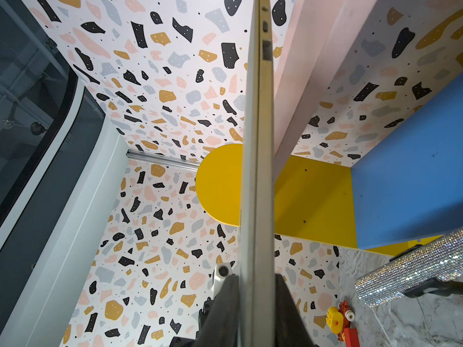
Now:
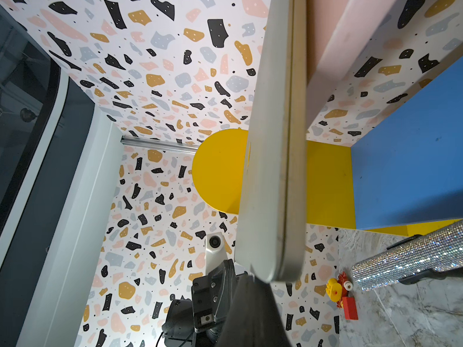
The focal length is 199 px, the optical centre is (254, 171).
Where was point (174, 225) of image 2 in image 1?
[170, 242]
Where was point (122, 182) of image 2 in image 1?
[123, 194]
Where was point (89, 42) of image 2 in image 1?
[112, 58]
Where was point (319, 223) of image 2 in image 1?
[319, 239]
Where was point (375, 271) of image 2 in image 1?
[378, 283]
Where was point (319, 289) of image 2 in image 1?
[319, 320]
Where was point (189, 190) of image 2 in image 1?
[188, 206]
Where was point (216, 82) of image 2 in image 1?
[224, 100]
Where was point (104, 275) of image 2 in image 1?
[91, 291]
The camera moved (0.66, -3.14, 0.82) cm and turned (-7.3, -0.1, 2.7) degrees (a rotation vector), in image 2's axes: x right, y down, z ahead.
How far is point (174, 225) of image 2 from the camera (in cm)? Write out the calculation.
In image 1: (170, 242)
Lens distortion: small, but non-square pixels can throw off triangulation
Depth by eye ~ 82.2 cm
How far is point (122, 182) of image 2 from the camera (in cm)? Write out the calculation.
In image 1: (123, 194)
Lens distortion: small
With the camera's turn undone = (123, 194) rotated by (7.3, 0.1, -2.7) degrees = (125, 175)
Disparity in y = 175 - 182 = -7 px, too small to triangulate
Depth by eye ~ 84.0 cm
